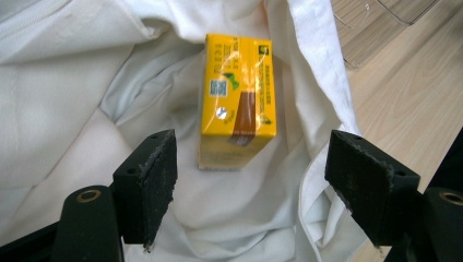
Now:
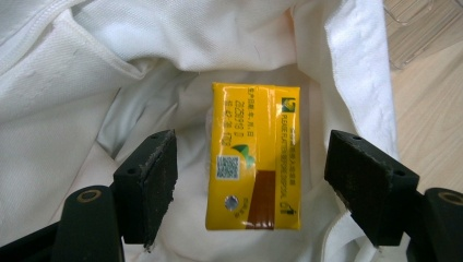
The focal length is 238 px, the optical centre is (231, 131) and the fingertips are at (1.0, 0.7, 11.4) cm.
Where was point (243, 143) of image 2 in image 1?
[230, 72]
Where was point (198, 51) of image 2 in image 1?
[193, 24]
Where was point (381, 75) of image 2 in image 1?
[333, 46]
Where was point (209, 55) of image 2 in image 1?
[202, 28]
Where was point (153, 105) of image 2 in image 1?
[149, 87]
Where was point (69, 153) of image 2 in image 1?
[77, 108]
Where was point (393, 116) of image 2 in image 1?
[347, 80]
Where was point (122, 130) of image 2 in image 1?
[122, 104]
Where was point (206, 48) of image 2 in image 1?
[200, 23]
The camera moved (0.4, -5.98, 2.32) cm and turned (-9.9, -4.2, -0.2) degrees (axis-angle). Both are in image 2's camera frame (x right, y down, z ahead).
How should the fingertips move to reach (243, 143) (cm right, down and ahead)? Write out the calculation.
Same point in image 1: (230, 72)
Lens distortion: small
Corrected for the turn = (230, 72) rotated by (9.9, 4.2, 0.2) degrees = (248, 26)
Shift in y = 26 - 143 = -117 px
Pixels from centre = 26 - 131 = -105 px
Depth = (focal length * move down - pixels from centre * move ahead) / shift = (238 * (-5.98) - (-105) * 2.32) / (-117) = (-1423.24 - (-243.6)) / (-117) = -1179.64 / (-117) = 10.1 cm
Right of the camera = (x - centre x) * depth / focal length = (243 - 231) * 10.1 / 238 = 0.5 cm
Down from the camera = (y - centre y) * depth / focal length = (143 - 131) * 10.1 / 238 = 0.5 cm
Offset = (right, down, depth) - fingertips = (0.5, 0.5, 10.1) - (1.0, 0.7, 11.4) = (-0.5, -0.2, -1.3) cm
If I closed now, would that point be between the fingertips? yes
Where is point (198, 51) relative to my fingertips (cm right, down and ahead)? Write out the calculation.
Same point in image 1: (193, 24)
Lens distortion: small
Corrected for the turn = (193, 24) rotated by (9.9, 4.2, 0.2) degrees = (208, -29)
Shift in y = -29 - 51 = -80 px
Pixels from centre = -29 - 131 = -160 px
Depth = (focal length * move down - pixels from centre * move ahead) / shift = (238 * (-5.98) - (-160) * 2.32) / (-80) = (-1423.24 - (-371.2)) / (-80) = -1052.04 / (-80) = 13.2 cm
Right of the camera = (x - centre x) * depth / focal length = (198 - 231) * 13.2 / 238 = -1.8 cm
Down from the camera = (y - centre y) * depth / focal length = (51 - 131) * 13.2 / 238 = -4.4 cm
Offset = (right, down, depth) - fingertips = (-1.8, -4.4, 13.2) - (1.0, 0.7, 11.4) = (-2.8, -5.1, 1.8) cm
If I closed now, would that point be between the fingertips? no
